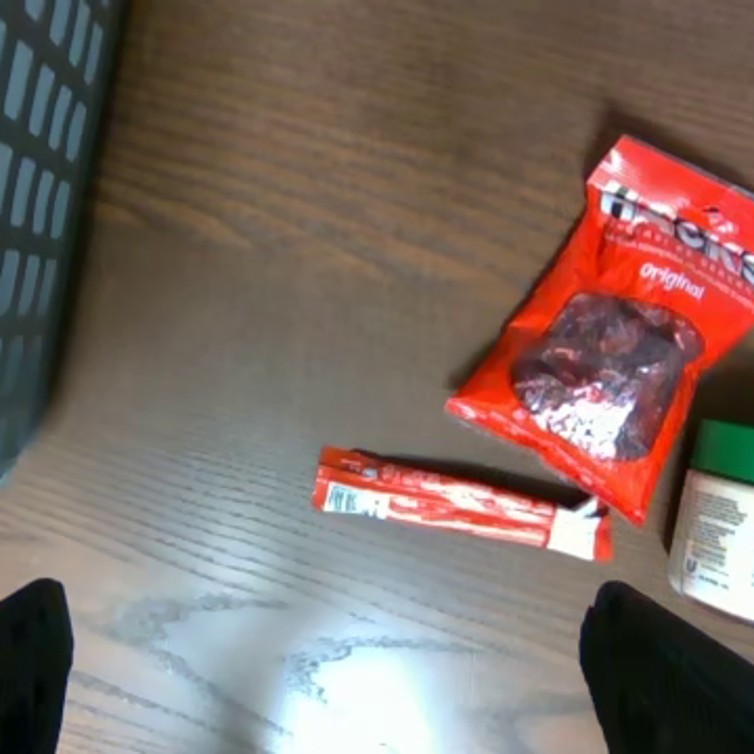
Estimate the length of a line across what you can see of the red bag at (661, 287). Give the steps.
Actual size ~ 15.4 cm
Edge pixels: (551, 463), (726, 184)
Size in the image = sqrt((726 - 551)**2 + (463 - 184)**2) = 329 px
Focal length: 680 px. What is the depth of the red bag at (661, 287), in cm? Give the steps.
Depth = focal length * actual size / size in the image = 680 * 15.4 / 329 = 31.8 cm
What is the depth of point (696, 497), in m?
0.313
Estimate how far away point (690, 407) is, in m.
0.348
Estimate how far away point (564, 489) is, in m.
0.353
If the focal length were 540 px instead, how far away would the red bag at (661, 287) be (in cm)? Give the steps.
Depth = focal length * actual size / size in the image = 540 * 15.4 / 329 = 25.3 cm
